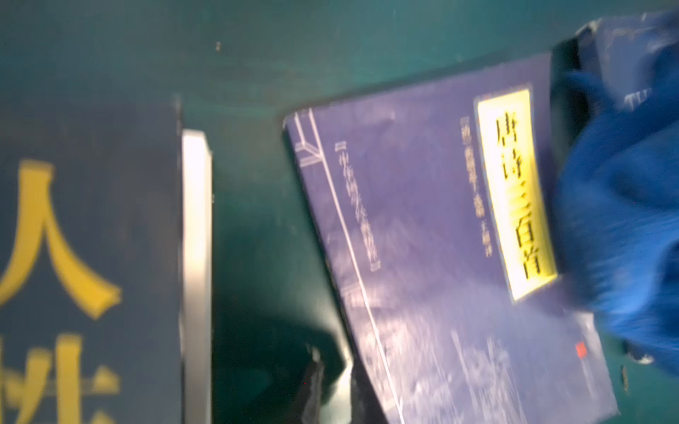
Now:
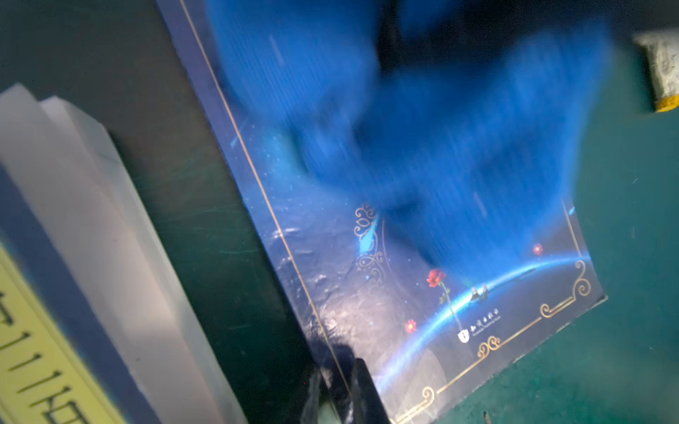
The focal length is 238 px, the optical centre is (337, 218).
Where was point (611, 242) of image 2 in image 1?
out of view
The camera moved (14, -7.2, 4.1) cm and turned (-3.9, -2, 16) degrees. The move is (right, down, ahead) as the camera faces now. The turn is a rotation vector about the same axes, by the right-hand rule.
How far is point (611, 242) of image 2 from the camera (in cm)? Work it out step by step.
Match in image 1: out of view, so can't triangulate
Estimated depth ~ 14.2 cm
